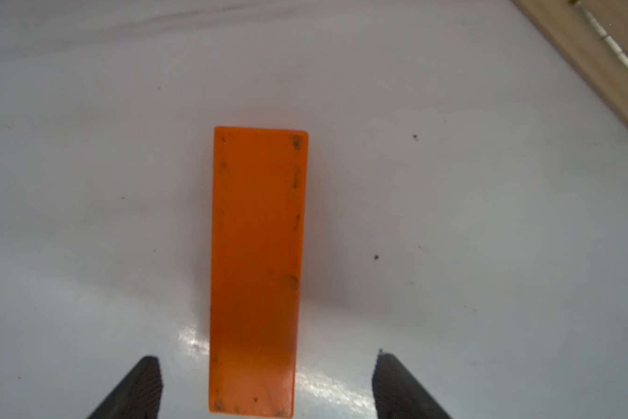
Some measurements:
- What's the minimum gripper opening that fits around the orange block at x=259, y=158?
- Approximately 28mm.
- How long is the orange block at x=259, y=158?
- Approximately 88mm.
